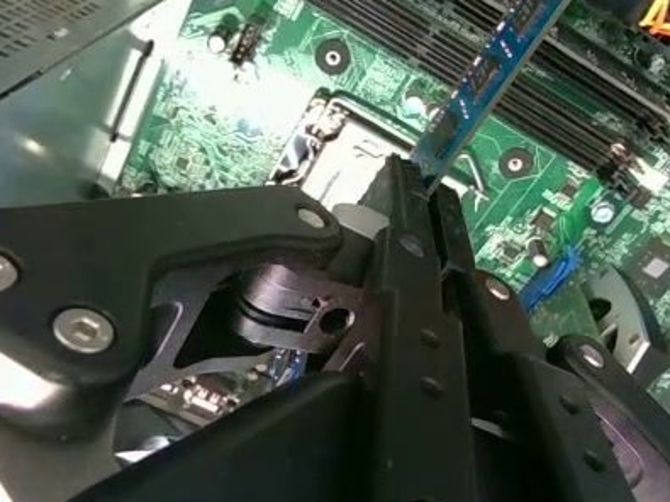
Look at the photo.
The depth of pixel (577, 277) is 244 mm.
The estimated depth of pixel (552, 51) from the camera is 213 mm.
Comparing pixel (621, 455) with pixel (117, 158), the nearer to the camera is pixel (621, 455).
Looking through the camera, pixel (623, 85) is about 196 mm away.
Checking pixel (9, 148) against pixel (116, 333), the farther from the camera turns out to be pixel (9, 148).
